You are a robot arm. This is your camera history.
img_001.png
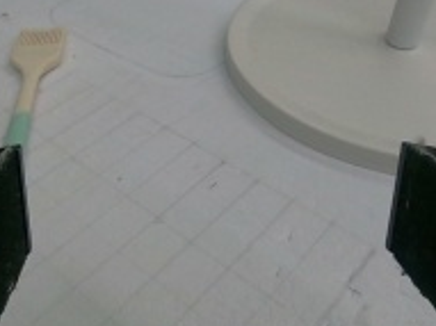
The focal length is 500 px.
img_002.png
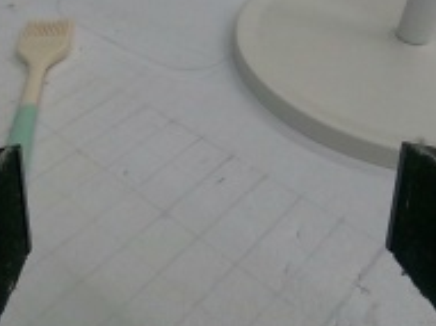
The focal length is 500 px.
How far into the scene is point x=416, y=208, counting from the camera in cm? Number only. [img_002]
9.8
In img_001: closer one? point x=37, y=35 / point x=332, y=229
point x=332, y=229
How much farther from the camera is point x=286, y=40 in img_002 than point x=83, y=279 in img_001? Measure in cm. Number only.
10.7
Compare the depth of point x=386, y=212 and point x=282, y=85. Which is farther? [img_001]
point x=282, y=85
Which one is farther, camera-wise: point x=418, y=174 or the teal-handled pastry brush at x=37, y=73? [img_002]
teal-handled pastry brush at x=37, y=73
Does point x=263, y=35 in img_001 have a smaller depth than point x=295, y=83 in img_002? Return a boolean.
False
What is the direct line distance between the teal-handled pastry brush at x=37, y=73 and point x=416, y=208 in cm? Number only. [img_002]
23.4
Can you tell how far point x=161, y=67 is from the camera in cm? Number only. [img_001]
30.3
